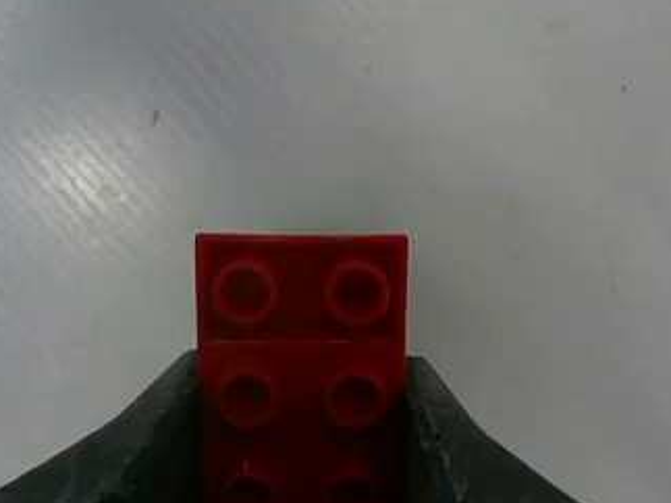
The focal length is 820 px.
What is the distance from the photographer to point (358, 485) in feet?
0.422

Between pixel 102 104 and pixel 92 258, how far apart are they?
0.040 metres

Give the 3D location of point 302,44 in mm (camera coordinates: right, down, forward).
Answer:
(-8, -51, 205)

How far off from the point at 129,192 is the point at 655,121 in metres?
0.137

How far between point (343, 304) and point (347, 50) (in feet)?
0.324

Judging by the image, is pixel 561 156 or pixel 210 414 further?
pixel 561 156

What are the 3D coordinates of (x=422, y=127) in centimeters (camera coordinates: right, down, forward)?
(2.2, -3.1, 20.9)

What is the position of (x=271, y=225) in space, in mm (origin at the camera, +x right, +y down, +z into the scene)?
(-17, -7, 212)

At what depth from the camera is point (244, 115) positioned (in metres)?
0.207

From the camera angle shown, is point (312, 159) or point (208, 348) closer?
point (208, 348)

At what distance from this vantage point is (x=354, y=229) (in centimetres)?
21.3

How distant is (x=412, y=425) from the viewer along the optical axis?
0.367 ft

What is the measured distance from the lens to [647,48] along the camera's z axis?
0.208 meters

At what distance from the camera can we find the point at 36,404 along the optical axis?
8.62 inches

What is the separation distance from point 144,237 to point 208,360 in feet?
0.304

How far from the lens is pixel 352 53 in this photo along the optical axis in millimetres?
206

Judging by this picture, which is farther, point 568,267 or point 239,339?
point 568,267

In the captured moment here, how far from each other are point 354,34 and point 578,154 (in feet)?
0.215

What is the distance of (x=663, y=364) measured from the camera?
22.3 centimetres

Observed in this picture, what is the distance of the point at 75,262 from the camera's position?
21.3 cm

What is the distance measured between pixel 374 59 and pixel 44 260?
3.92 inches
